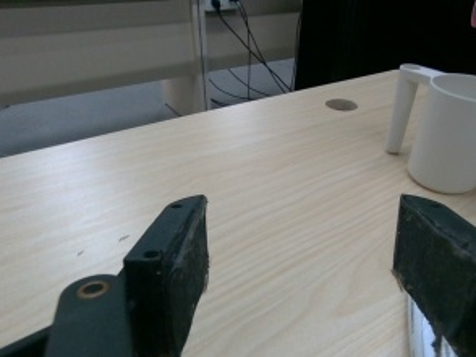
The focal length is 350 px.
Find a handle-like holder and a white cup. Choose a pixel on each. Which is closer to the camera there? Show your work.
Handle-like holder: at (418, 75), depth ≈ 34.4 cm
White cup: at (471, 101), depth ≈ 28.7 cm
Depths: 28.7 < 34.4
Closer to the camera: white cup
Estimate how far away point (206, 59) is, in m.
1.577
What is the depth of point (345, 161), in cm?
39.3
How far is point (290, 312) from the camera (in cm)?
22.8
